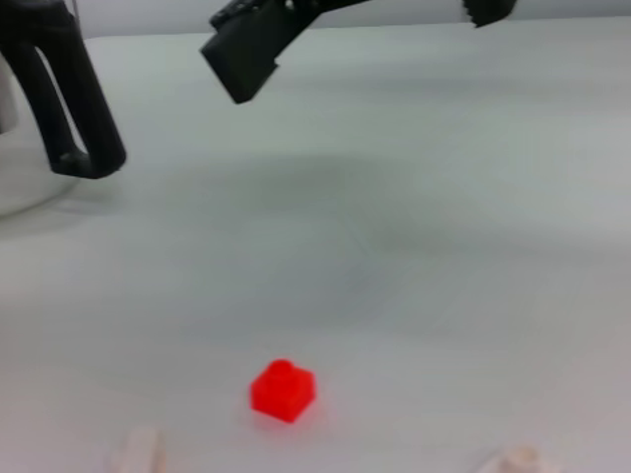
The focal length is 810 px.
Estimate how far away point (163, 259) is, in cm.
37.2
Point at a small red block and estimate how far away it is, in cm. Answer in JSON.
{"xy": [282, 390], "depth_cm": 26.1}
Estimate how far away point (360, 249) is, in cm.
36.3
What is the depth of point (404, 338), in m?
0.296
